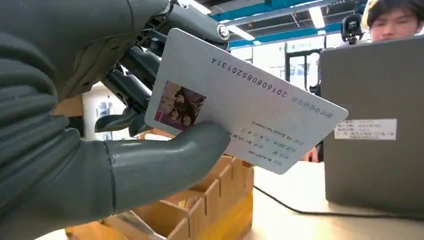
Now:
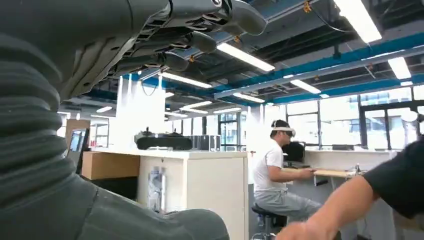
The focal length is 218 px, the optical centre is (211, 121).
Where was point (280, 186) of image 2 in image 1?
hidden
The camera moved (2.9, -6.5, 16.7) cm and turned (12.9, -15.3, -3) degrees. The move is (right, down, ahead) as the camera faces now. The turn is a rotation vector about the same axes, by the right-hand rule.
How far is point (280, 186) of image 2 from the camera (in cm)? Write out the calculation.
In image 1: hidden, so can't triangulate
Estimated depth ≈ 183.9 cm
